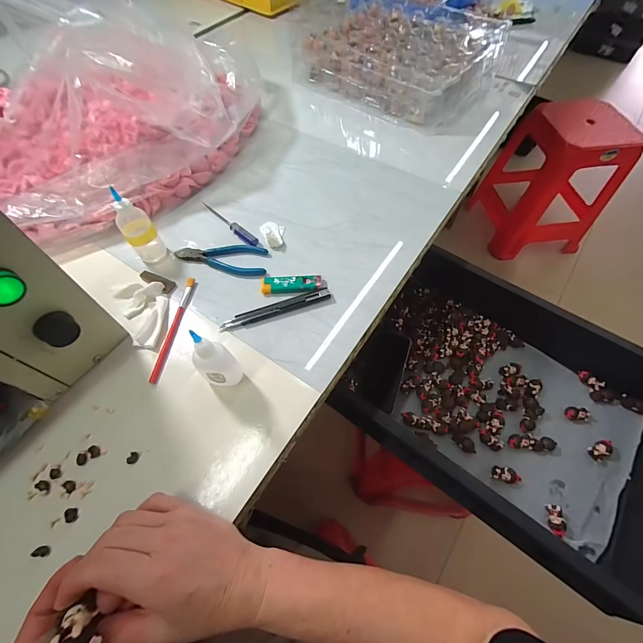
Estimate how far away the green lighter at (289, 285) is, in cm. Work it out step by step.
Opposite edges: (261, 286), (326, 283)
Real size parallel to the image plane ≈ 8.5 cm
Size in the image = √((326 − 261)² + (286 − 283)²) = 65 px
Focal length ≈ 320 px
Distance from the camera = focal length × real size / size in the image = 320 × 8.5 / 65 = 41.8 cm
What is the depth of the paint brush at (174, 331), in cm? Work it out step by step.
Opposite edges: (193, 278), (152, 384)
Real size parallel to the image plane ≈ 14.1 cm
Size in the image = √((193 − 152)² + (384 − 278)²) = 114 px
Distance from the camera = focal length × real size / size in the image = 320 × 14.1 / 114 = 39.6 cm
